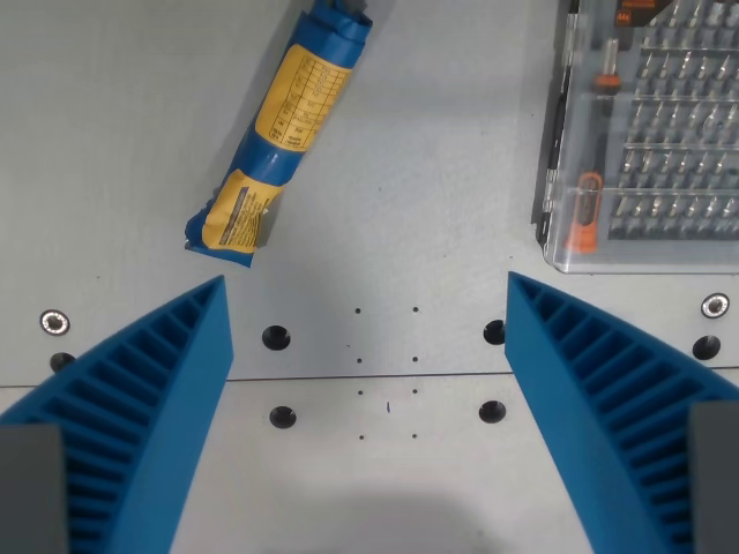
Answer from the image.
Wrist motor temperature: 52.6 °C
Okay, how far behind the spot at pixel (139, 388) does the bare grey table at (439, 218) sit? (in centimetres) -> 29.7 cm
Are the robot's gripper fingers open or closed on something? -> Open, holding nothing
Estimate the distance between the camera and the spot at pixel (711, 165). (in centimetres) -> 38.6 cm
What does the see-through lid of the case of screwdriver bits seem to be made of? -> Clear plastic
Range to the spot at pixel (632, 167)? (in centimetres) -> 38.6 cm
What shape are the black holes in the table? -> Round
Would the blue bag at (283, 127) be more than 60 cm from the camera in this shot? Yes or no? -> no
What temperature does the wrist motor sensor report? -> 52.6 °C
